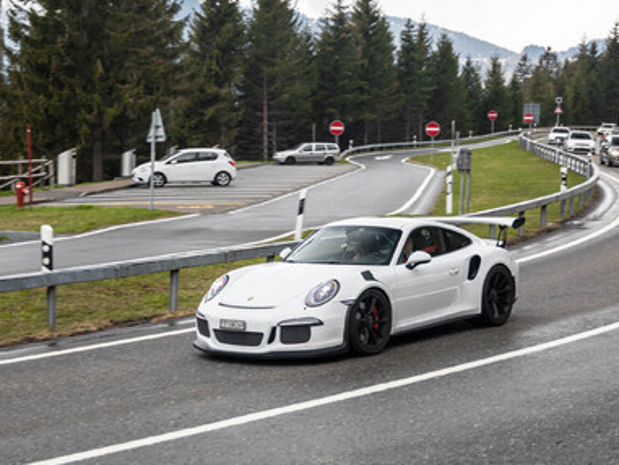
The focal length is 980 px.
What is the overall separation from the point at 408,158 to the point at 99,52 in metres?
25.3

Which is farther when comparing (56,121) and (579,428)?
(56,121)

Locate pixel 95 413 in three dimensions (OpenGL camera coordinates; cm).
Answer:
(-163, -138, -745)

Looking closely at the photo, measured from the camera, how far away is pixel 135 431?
22.6 ft

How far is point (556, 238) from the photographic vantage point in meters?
21.8

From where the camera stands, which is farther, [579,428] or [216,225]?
[216,225]

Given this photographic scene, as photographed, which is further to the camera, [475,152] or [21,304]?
[475,152]

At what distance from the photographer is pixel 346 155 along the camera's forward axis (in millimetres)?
76709

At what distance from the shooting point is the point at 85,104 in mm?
48565

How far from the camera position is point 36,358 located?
9.89 m

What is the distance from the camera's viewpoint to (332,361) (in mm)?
9423

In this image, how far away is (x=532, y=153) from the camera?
6481cm

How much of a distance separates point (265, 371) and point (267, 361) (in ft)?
1.51

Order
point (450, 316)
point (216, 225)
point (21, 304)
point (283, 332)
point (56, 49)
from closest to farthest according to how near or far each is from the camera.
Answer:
point (283, 332) < point (450, 316) < point (21, 304) < point (216, 225) < point (56, 49)

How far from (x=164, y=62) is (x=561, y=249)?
1766 inches

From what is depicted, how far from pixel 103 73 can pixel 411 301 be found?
40.7m

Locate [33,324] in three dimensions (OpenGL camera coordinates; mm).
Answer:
(-3743, -1243, -13230)

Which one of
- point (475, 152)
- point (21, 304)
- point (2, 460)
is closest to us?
point (2, 460)

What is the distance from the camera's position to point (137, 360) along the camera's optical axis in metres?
9.69

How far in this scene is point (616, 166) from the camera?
53.1 m

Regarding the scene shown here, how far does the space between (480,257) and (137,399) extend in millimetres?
4826

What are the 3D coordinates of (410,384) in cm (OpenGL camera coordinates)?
(86, -129, -833)

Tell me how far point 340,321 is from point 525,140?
6388cm
